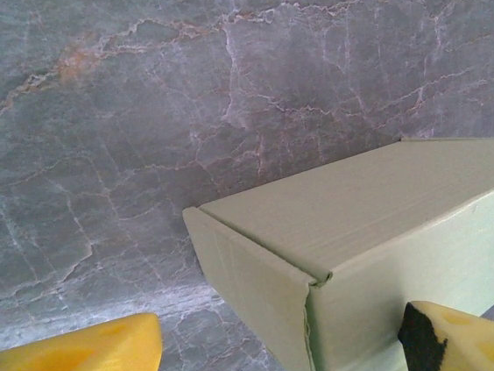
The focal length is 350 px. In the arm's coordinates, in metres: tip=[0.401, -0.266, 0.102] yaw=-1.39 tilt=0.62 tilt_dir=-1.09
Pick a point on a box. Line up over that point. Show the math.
Box: at (318, 255)
Spot straight below the gripper: (280, 320)
Error right in the image ~ 0.008 m
Error up in the image ~ 0.020 m
Image right, in the arm's axes = (cos(yaw), sin(yaw)) = (cos(-1.39), sin(-1.39)) = (0.180, -0.984)
Image up, in the arm's axes = (-sin(yaw), cos(yaw)) = (0.984, 0.180)
Move = error right * image right + error up * image up = 0.008 * (0.180, -0.984) + 0.020 * (0.984, 0.180) = (0.021, -0.004) m
Target = tip + move = (0.401, -0.266) + (0.021, -0.004) = (0.422, -0.270) m
Distance to move = sqrt(0.021**2 + (-0.004)**2) = 0.021 m
Lined up before the move (within 0.02 m)? 0.021 >= 0.02, so no
